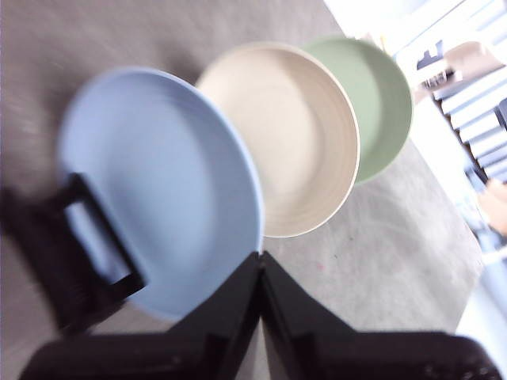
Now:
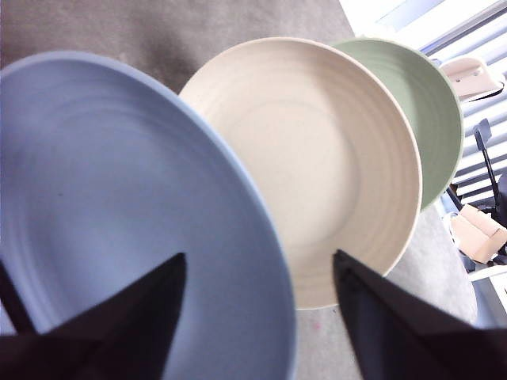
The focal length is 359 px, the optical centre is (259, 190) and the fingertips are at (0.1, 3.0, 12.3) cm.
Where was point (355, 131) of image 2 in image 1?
[316, 102]
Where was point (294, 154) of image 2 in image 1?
[278, 125]
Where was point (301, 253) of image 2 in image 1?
[292, 197]
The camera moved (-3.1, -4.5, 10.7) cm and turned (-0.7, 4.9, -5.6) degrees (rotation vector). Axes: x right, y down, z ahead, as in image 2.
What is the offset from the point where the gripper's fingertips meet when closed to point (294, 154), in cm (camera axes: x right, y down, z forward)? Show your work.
Same point in image 1: (278, 125)
Lens distortion: small
Corrected for the turn = (278, 125) rotated by (0.7, -4.9, 5.6) degrees = (254, 121)
Parallax in x = 254 - 294 = -40 px
Pixels from centre = 254 - 259 = -5 px
Depth = (focal length × move right - pixels from centre × move ahead) / parallax = (359 × (-3.1) - (-5) × 10.7) / (-40) = (-1112.9 - (-53.5)) / (-40) = -1059.4 / (-40) = 26.5 cm
Right of the camera = (x - centre x) × depth / focal length = (294 - 259) × 26.5 / 359 = 2.6 cm
Down from the camera = (y - centre y) × depth / focal length = (154 - 190) × 26.5 / 359 = -2.7 cm
Offset = (right, down, depth) - fingertips = (2.6, -2.7, 26.5) - (0.1, 3.0, 12.3) = (2.5, -5.7, 14.2) cm
Between the fingers? no
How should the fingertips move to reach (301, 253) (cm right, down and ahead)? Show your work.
Same point in image 1: (292, 197)
Lens distortion: small
Corrected for the turn = (292, 197) rotated by (0.7, -4.9, 5.6) degrees = (261, 194)
Parallax in y = 194 - 253 = -59 px
Pixels from centre = 194 - 190 = 4 px
Depth = (focal length × move down - pixels from centre × move ahead) / parallax = (359 × (-4.5) - 4 × 10.7) / (-59) = (-1615.5 - 42.8) / (-59) = -1658.3 / (-59) = 28.1 cm
Right of the camera = (x - centre x) × depth / focal length = (301 - 259) × 28.1 / 359 = 3.3 cm
Down from the camera = (y - centre y) × depth / focal length = (253 - 190) × 28.1 / 359 = 4.9 cm
Offset = (right, down, depth) - fingertips = (3.3, 4.9, 28.1) - (0.1, 3.0, 12.3) = (3.2, 1.9, 15.8) cm
Between the fingers? no
